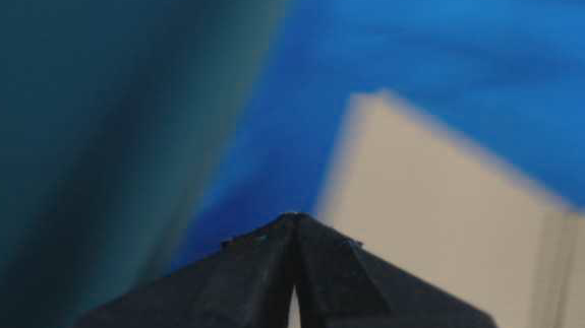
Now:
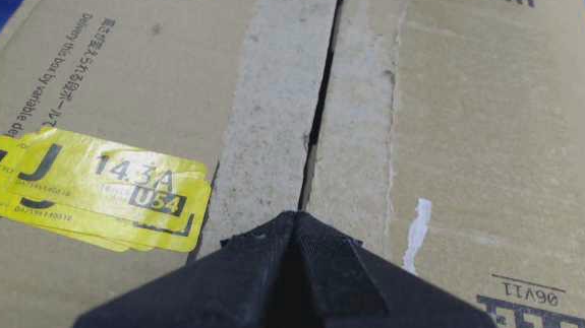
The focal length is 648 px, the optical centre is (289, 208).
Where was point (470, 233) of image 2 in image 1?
out of view
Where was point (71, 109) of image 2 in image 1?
out of view
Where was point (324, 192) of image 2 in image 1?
out of view
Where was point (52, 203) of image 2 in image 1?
out of view
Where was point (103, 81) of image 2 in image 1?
out of view
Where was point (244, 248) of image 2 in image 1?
on the gripper
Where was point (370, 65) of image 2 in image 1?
out of view
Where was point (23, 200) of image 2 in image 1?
out of view
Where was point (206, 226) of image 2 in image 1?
out of view
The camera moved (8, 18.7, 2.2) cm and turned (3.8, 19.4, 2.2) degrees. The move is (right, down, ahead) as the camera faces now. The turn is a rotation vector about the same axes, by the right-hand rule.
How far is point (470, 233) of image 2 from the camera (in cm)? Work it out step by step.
Same point in image 1: out of view, so can't triangulate
Estimated depth ≈ 16.7 cm
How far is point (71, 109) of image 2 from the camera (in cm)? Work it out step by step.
Same point in image 1: out of view, so can't triangulate
Estimated depth ≈ 16.9 cm
